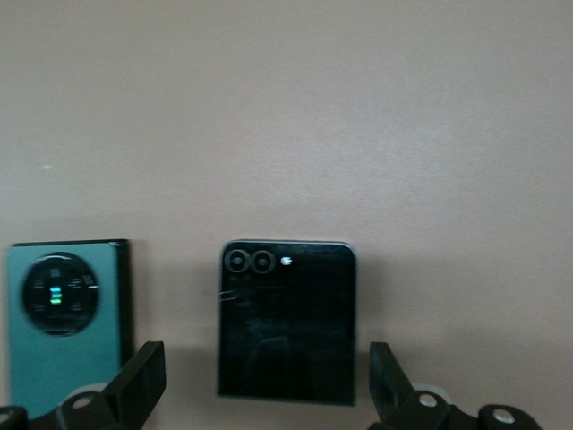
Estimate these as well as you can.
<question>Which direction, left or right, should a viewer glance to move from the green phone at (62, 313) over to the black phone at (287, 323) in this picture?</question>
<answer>right</answer>
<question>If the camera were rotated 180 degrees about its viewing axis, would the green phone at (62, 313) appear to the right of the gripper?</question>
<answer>yes</answer>
